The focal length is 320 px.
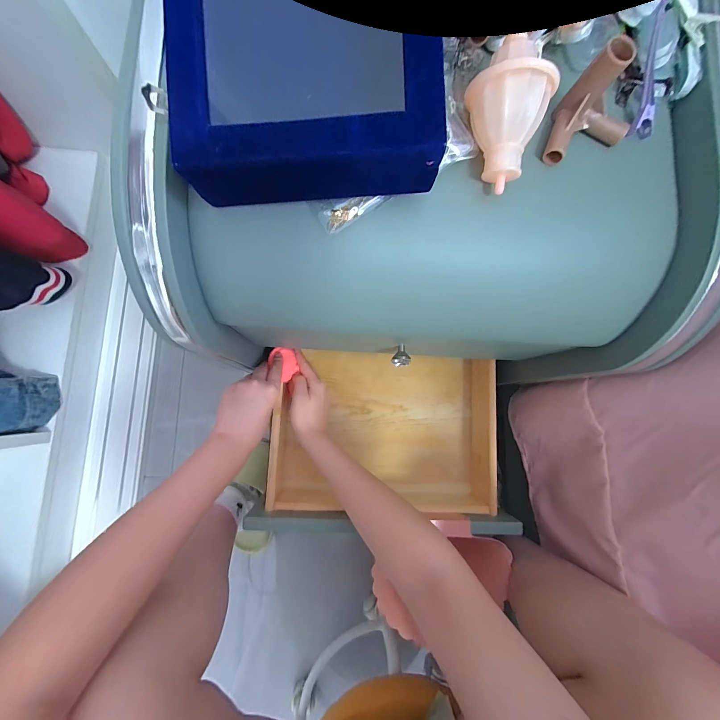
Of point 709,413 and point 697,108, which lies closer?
point 697,108

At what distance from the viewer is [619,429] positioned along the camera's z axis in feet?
1.149

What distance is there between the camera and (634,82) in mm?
249

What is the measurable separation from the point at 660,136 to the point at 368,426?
459mm

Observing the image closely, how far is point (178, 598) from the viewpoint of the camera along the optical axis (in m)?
0.305

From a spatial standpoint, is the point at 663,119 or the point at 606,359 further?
the point at 606,359

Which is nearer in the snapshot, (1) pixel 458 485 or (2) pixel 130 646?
(2) pixel 130 646

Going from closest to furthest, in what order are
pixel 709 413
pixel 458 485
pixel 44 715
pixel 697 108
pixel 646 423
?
pixel 44 715 → pixel 697 108 → pixel 709 413 → pixel 646 423 → pixel 458 485

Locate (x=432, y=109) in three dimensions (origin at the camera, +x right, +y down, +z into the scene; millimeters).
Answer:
(38, -133, 170)

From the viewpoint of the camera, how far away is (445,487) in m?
0.525

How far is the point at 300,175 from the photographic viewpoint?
191mm

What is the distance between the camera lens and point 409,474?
1.728 feet

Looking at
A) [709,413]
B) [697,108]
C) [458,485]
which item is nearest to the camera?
[697,108]

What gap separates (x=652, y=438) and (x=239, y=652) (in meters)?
0.754

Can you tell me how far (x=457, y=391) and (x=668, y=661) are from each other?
36.4 cm

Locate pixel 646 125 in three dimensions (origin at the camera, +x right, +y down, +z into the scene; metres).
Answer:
(0.216, -0.177, 0.242)

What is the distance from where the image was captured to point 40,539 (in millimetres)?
530

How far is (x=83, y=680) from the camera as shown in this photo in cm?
21.0

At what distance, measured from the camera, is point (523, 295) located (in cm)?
32.9

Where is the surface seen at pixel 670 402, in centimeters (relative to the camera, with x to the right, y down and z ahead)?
(29.2, 4.0, 30.1)

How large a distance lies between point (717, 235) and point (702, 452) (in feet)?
0.605

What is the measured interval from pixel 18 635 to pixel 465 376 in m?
0.548

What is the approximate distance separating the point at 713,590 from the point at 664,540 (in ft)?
0.143
